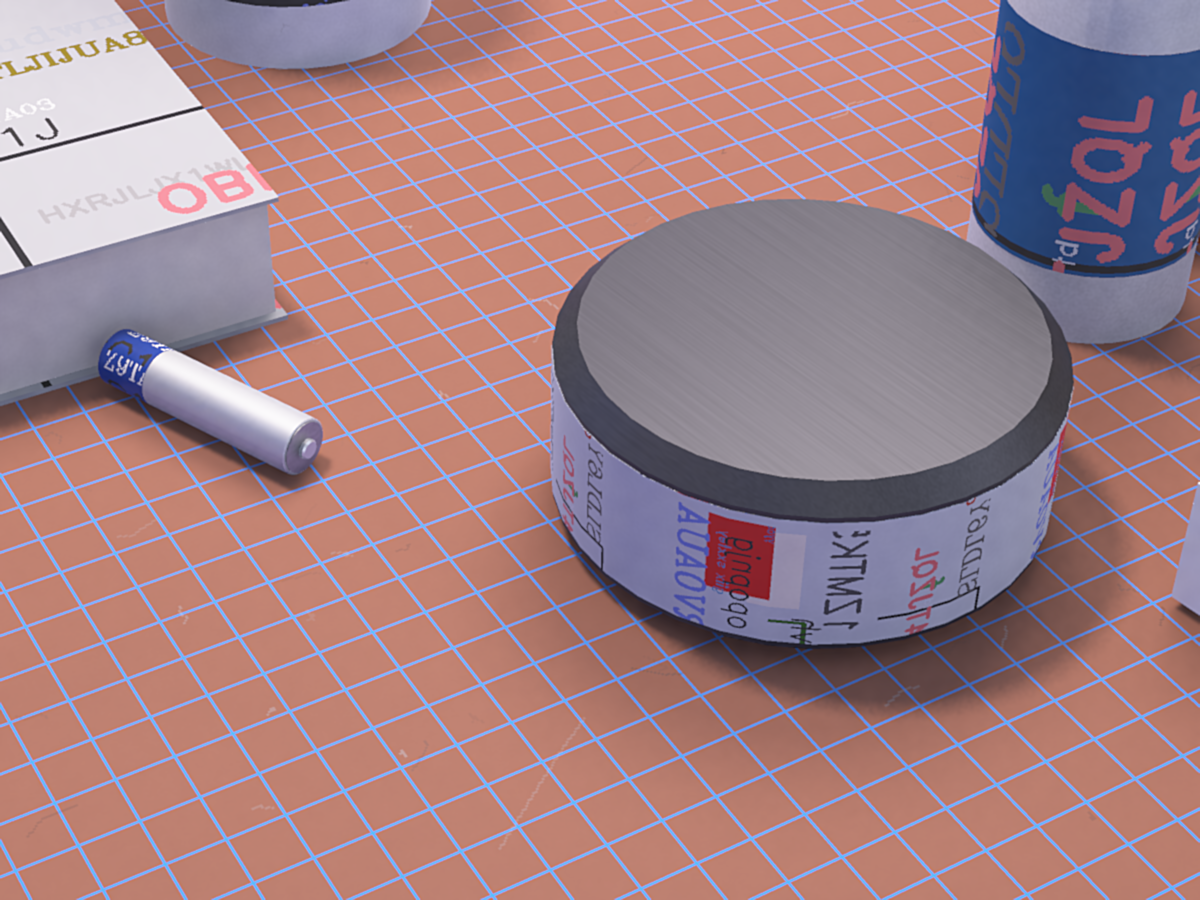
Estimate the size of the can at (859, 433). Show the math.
Actual size ~ 8.2 cm
Edge pixels: (551, 376), (1057, 470)
Apparent size = sqrt((1057 - 551)**2 + (470 - 376)**2) = 515 px
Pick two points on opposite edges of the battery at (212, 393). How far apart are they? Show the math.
Actual size ~ 1.0 cm
Edge pixels: (196, 427), (223, 374)
Apparent size = sqrt((223 - 196)**2 + (427 - 374)**2) = 59 px
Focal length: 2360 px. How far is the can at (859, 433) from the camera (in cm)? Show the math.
Depth = focal length * actual size / apparent size = 2360 * 8.2 / 515 = 37.6 cm
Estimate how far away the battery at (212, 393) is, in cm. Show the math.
Depth = focal length * actual size / apparent size = 2360 * 1.0 / 59 = 40.0 cm
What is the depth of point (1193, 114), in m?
0.41
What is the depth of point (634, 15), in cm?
53.4
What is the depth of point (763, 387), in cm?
37.0
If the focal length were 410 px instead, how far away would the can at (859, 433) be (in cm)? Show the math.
Depth = focal length * actual size / apparent size = 410 * 8.2 / 515 = 6.5 cm
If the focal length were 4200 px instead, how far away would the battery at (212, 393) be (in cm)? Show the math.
Depth = focal length * actual size / apparent size = 4200 * 1.0 / 59 = 71.2 cm
